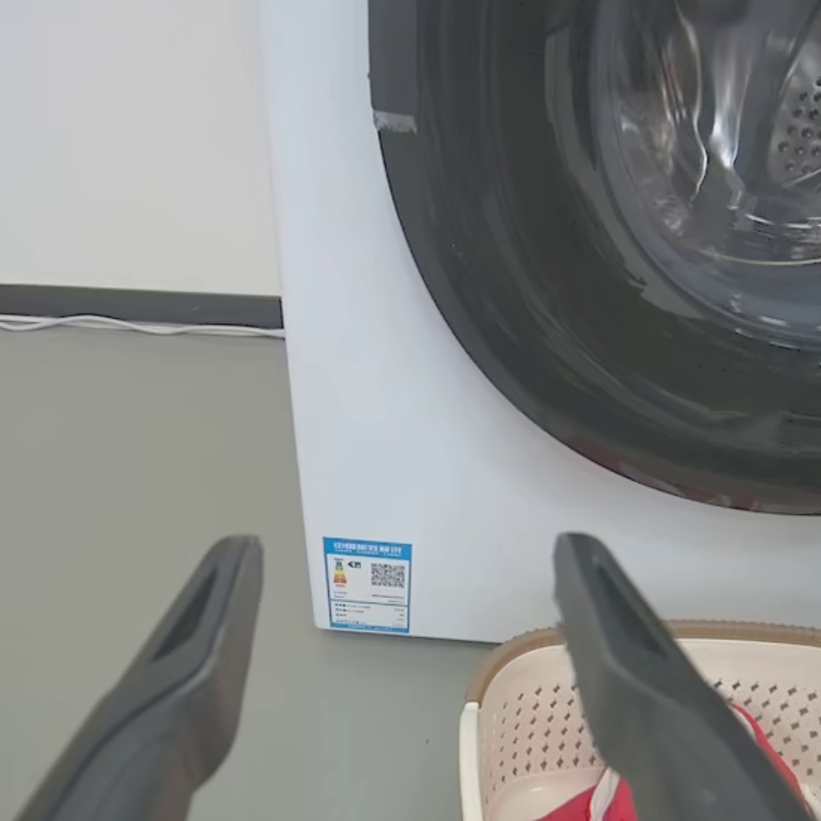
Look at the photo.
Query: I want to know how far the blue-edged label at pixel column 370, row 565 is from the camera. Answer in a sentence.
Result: The distance between the lens and the blue-edged label at pixel column 370, row 565 is 0.582 meters.
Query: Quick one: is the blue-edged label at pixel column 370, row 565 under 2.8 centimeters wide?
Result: Nope
